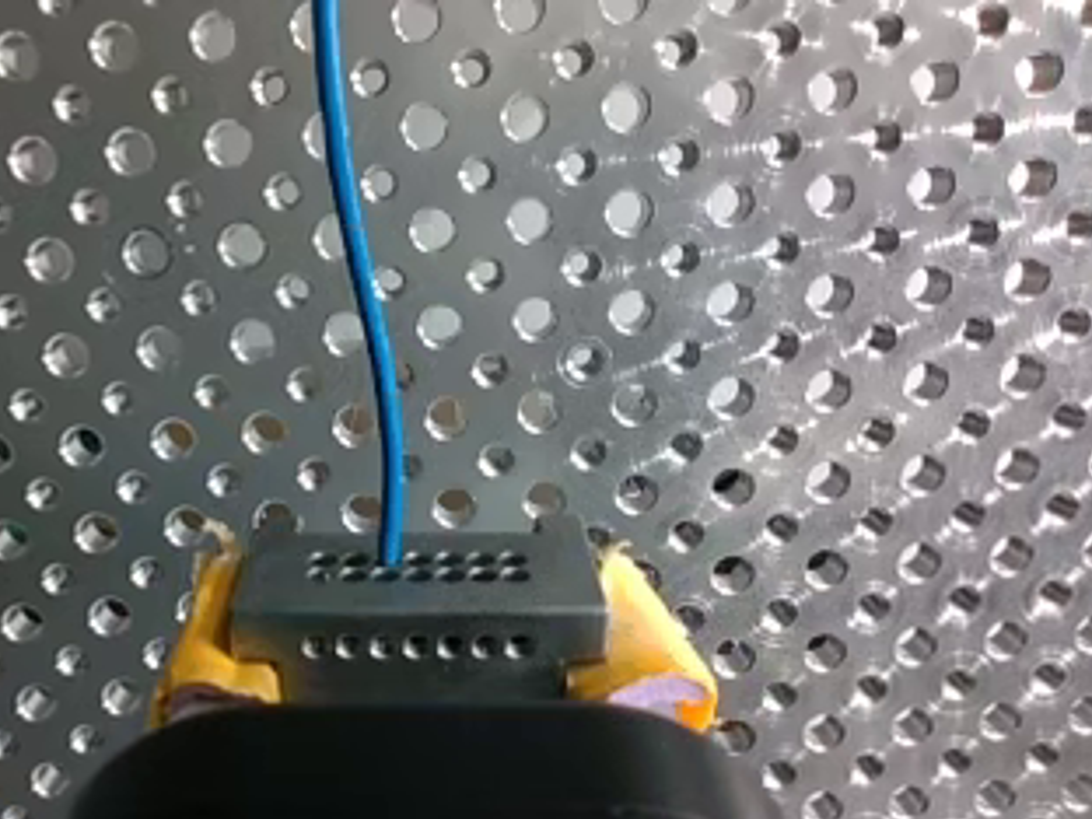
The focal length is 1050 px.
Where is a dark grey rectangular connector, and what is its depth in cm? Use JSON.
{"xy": [463, 624], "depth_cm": 11.1}
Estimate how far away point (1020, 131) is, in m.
0.21
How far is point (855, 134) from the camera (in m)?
0.21
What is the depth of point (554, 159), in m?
0.21
